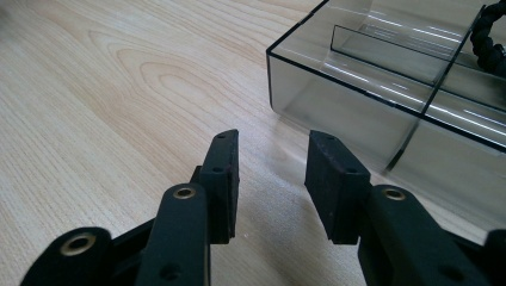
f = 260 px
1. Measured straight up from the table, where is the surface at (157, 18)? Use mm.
0 millimetres
